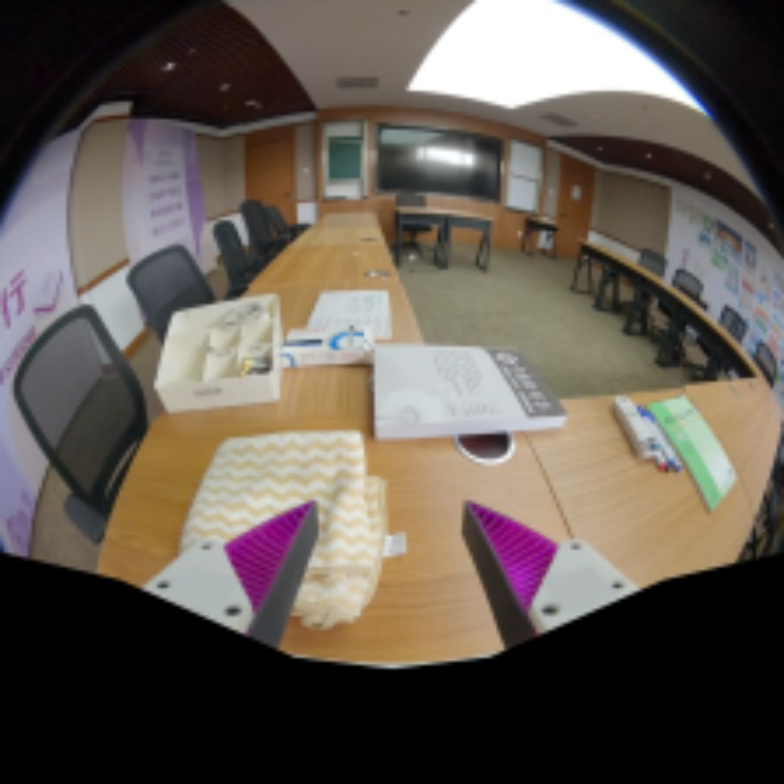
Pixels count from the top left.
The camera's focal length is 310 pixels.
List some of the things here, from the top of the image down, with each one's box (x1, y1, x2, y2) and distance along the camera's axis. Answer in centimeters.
1. large black screen: [378, 126, 504, 203], 416.4 cm
2. green chalkboard: [329, 136, 360, 182], 400.1 cm
3. wooden door: [245, 136, 298, 224], 392.9 cm
4. wooden door: [556, 154, 595, 259], 438.2 cm
5. black mesh office chair: [242, 200, 284, 273], 204.0 cm
6. black mesh office chair: [266, 206, 312, 245], 250.8 cm
7. black mesh office chair: [214, 220, 256, 301], 151.0 cm
8. black mesh office chair: [126, 245, 217, 343], 97.3 cm
9. white paper sheet: [308, 290, 392, 340], 70.0 cm
10. white storage box: [154, 294, 284, 413], 47.3 cm
11. thick white book: [374, 343, 567, 441], 44.4 cm
12. yellow white chevron cloth: [178, 430, 385, 630], 26.5 cm

